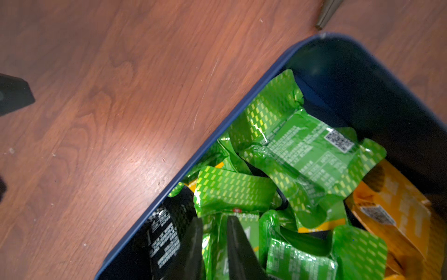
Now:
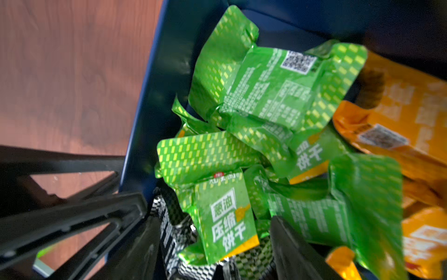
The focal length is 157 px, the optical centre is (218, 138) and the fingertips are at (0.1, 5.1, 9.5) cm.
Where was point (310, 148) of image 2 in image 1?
[328, 208]
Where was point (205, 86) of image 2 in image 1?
[248, 123]
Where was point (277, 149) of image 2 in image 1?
[302, 201]
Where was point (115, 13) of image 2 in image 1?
[175, 17]
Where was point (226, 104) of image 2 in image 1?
[268, 148]
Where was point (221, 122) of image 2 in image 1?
[251, 159]
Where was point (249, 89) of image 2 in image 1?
[293, 144]
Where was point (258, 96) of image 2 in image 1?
[301, 154]
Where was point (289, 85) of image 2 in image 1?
[330, 156]
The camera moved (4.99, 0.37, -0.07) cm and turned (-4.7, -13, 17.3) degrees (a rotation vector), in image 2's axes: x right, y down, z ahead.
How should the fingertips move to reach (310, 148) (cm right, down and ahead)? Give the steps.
Same point in image 1: (328, 208)
Lens distortion: small
Corrected for the turn = (328, 208) rotated by (4.7, 13, -17.3) degrees = (407, 159)
Shift in x = 407 − 310 = 97 px
Pixels from centre = 407 − 218 = 189 px
Depth = (focal length × move right − pixels from centre × move ahead) / shift = (157 × 4.99 − 189 × (-0.07)) / 97 = (783.43 − (-13.23)) / 97 = 796.66 / 97 = 8.2 cm
Right of the camera = (x − centre x) × depth / focal length = (310 − 218) × 8.2 / 157 = 4.8 cm
Down from the camera = (y − centre y) × depth / focal length = (148 − 138) × 8.2 / 157 = 0.5 cm
Offset = (right, down, depth) − fingertips = (4.8, 0.5, 8.2) − (0.1, 5.1, 9.5) = (4.7, -4.6, -1.3) cm
Would closing now pinch that exact spot? no
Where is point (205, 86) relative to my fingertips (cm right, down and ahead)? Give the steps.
Same point in image 1: (248, 123)
Lens distortion: small
Corrected for the turn = (248, 123) rotated by (4.7, 13, -17.3) degrees = (279, 94)
Shift in x = 279 − 205 = 74 px
Pixels from centre = 279 − 218 = 61 px
Depth = (focal length × move right − pixels from centre × move ahead) / shift = (157 × 4.99 − 61 × (-0.07)) / 74 = (783.43 − (-4.27)) / 74 = 787.7 / 74 = 10.6 cm
Right of the camera ≈ -0.8 cm
Down from the camera ≈ -3.2 cm
Offset = (right, down, depth) − fingertips = (-0.8, -3.2, 10.6) − (0.1, 5.1, 9.5) = (-0.9, -8.3, 1.1) cm
Would closing now pinch that exact spot? no
